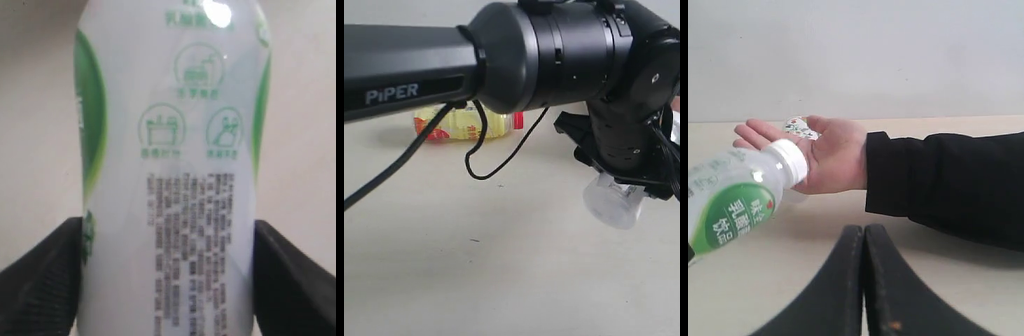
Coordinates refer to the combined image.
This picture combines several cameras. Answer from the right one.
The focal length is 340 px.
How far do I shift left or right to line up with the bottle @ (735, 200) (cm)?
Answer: left by 7.9
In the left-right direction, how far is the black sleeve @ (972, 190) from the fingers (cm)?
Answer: right by 10.5
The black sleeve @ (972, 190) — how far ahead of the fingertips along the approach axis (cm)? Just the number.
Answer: 18.6
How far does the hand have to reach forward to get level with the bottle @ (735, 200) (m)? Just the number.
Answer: 0.095
